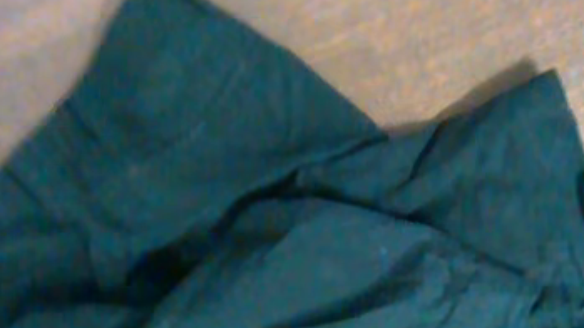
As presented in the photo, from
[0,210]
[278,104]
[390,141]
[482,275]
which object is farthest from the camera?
[0,210]

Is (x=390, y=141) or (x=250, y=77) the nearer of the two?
(x=390, y=141)

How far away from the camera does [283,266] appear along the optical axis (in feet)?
1.21

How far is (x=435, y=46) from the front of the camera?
1.332 ft

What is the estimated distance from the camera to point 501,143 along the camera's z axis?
0.37 m

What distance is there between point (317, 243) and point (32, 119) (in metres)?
0.29

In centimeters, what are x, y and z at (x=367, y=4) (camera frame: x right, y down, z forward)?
(6.0, -12.2, 42.4)

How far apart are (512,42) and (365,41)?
0.361ft

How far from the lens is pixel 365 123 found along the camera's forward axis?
403mm

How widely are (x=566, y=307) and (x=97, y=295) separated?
0.35 m

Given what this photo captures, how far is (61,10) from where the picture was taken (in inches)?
19.82

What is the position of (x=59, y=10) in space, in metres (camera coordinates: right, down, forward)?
(-0.195, -0.129, 0.504)

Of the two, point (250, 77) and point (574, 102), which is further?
point (250, 77)

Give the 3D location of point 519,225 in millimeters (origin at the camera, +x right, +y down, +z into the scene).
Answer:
(161, 43, 365)

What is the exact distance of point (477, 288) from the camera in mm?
353

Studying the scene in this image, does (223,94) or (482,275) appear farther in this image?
(223,94)

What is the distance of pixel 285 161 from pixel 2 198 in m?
0.25

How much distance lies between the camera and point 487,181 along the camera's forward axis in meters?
0.37

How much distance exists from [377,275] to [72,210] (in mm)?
253

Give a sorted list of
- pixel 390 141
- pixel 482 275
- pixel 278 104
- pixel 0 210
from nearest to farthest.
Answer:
pixel 482 275
pixel 390 141
pixel 278 104
pixel 0 210

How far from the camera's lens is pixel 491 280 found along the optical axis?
35.1cm

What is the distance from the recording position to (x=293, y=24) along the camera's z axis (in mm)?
441

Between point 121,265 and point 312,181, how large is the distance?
169 mm
